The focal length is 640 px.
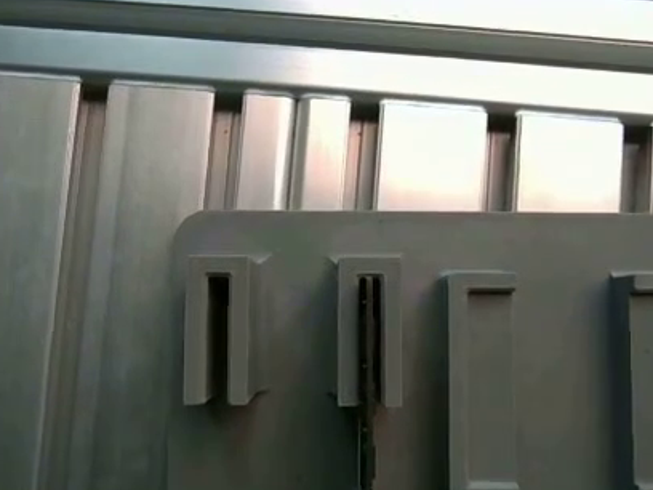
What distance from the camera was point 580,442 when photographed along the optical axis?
0.169 meters

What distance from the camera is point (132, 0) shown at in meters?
0.182

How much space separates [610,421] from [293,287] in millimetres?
92

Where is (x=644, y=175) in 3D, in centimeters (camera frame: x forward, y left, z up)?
(18.5, -9.2, 2.0)

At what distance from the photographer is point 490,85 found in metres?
0.184

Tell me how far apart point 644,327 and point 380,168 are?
81 mm

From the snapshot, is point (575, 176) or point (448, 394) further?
point (575, 176)

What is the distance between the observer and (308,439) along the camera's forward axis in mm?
168

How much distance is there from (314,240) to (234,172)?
0.031m

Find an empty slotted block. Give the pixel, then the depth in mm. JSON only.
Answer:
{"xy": [218, 332], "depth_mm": 151}

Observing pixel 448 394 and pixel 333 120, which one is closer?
pixel 448 394

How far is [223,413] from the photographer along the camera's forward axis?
168 mm

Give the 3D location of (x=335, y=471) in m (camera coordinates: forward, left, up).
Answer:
(0.167, -0.002, -0.060)

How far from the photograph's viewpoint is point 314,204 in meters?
0.179

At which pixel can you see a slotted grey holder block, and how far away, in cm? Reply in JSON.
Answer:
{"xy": [370, 332], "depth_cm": 14.8}

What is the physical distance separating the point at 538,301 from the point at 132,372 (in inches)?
4.44

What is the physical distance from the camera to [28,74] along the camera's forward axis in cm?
18.2

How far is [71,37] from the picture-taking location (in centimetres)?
18.2
